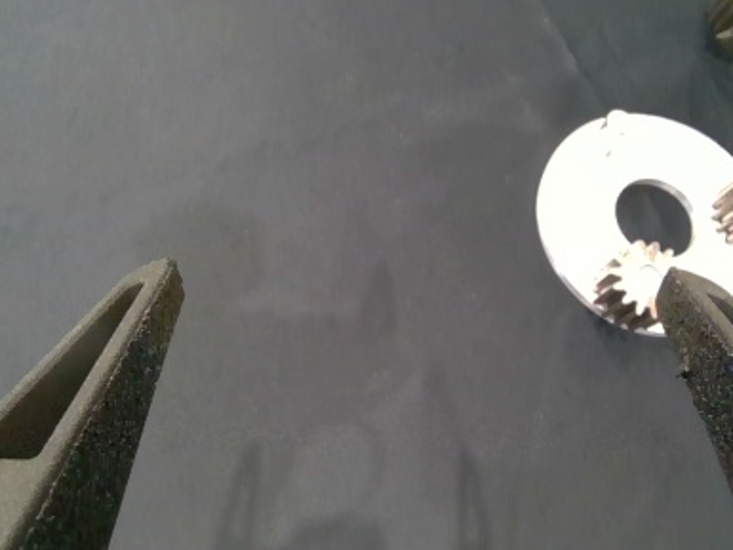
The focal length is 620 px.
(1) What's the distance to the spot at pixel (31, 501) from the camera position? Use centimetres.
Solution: roughly 6.9 cm
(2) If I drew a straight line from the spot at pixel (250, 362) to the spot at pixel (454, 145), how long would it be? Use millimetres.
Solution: roughly 171 mm
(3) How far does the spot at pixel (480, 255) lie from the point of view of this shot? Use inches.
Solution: roughly 13.4 in
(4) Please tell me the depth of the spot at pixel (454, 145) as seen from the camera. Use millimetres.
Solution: roughly 364 mm
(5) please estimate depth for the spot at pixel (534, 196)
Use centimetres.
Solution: roughly 35.8 cm
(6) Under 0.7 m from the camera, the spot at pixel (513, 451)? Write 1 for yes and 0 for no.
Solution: 1
